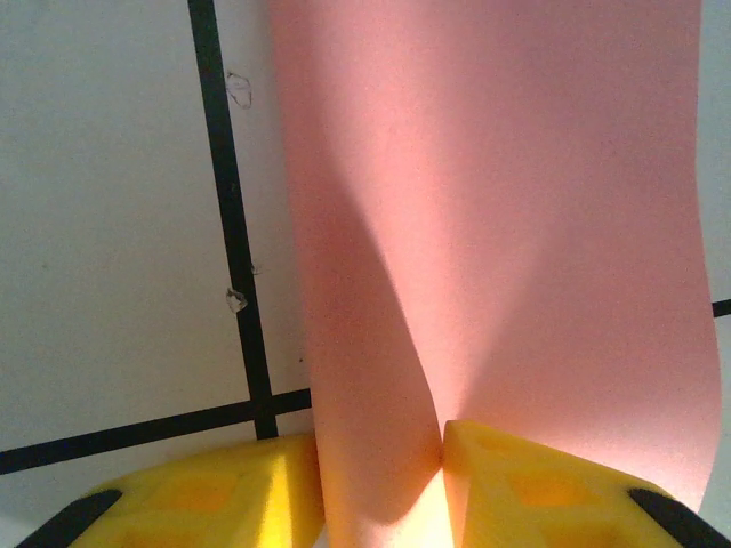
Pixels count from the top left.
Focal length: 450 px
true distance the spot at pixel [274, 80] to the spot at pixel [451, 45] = 3.1 cm
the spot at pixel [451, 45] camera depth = 7.8 cm
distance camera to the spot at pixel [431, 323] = 8.5 cm
